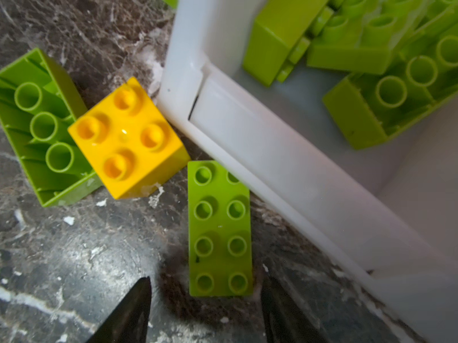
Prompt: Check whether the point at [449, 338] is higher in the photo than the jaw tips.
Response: no

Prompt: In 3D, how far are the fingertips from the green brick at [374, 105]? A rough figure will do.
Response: 112 mm

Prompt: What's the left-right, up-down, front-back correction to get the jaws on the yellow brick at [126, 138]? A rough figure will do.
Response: left: 28 mm / up: 68 mm / forward: 8 mm

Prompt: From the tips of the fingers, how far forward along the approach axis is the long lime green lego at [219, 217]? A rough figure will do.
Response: 16 mm

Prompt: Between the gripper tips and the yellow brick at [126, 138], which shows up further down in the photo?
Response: the gripper tips

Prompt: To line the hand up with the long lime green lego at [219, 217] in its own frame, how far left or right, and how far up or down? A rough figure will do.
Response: right: 8 mm / up: 28 mm

